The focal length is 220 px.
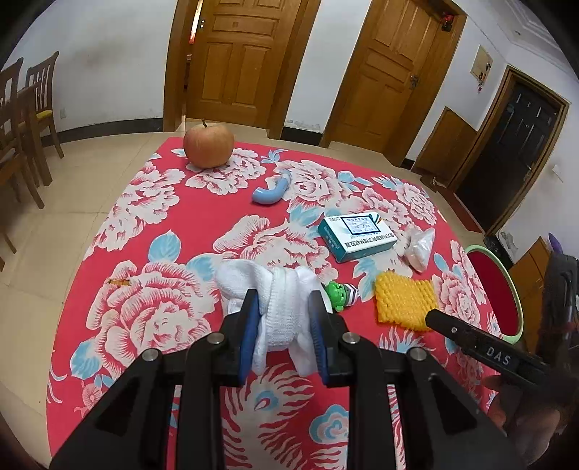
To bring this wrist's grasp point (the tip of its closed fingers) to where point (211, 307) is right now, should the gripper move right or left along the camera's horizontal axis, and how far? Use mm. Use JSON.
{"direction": "left", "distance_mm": 59}

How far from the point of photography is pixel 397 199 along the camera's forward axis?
0.367 meters

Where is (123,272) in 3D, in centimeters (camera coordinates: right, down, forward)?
(-14.3, 2.9, 15.5)

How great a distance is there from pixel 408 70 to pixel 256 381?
8.221 feet

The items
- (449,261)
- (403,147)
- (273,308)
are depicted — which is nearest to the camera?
(273,308)

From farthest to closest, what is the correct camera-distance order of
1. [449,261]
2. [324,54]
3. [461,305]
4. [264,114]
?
[264,114], [324,54], [449,261], [461,305]

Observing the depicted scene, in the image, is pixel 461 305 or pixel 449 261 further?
pixel 449 261

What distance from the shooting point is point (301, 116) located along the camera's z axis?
63.45 inches

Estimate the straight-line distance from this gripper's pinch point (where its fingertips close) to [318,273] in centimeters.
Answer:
8.7

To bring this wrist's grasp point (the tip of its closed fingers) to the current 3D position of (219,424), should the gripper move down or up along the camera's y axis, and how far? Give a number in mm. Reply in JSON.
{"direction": "down", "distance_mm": 18}

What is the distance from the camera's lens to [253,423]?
110 mm

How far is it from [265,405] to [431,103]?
2449 millimetres

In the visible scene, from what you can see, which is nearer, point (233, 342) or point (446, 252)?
point (233, 342)

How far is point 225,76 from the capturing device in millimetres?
1447

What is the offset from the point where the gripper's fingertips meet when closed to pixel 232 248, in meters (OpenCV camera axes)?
(-0.052, -0.026, 0.076)

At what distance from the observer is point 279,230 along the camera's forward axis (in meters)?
0.238

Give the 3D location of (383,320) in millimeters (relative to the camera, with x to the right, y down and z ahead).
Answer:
(89, 74, 182)

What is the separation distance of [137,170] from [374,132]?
7.152 ft

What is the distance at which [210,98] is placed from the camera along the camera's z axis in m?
1.586

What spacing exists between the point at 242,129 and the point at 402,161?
1653 mm

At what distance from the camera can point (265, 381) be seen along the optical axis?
13.3 cm

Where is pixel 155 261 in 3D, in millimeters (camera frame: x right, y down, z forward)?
(-118, 20, 174)

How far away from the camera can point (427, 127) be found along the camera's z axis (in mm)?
1743

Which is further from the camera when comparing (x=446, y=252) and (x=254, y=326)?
(x=446, y=252)

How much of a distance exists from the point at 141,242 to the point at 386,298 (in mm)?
242

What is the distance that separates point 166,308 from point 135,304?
2.8 cm

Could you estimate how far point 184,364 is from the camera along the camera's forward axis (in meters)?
0.066
